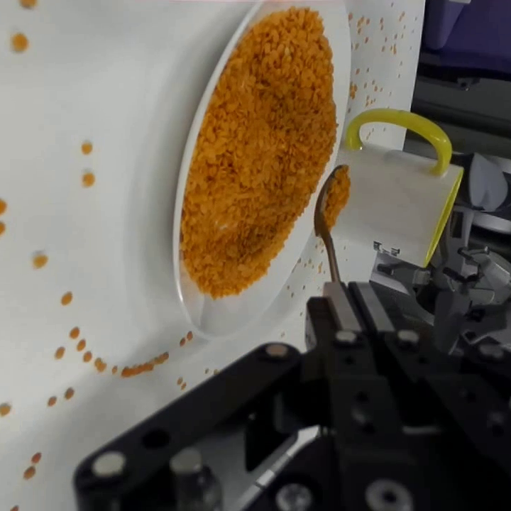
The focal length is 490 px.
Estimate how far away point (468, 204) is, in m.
1.474
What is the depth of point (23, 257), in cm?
14.3
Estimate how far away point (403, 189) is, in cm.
34.7
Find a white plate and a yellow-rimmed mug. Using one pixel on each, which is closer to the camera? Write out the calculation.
White plate: at (220, 316), depth ~ 26.2 cm
Yellow-rimmed mug: at (393, 217), depth ~ 35.1 cm
Compare the depths: 26.2 < 35.1
Closer: white plate
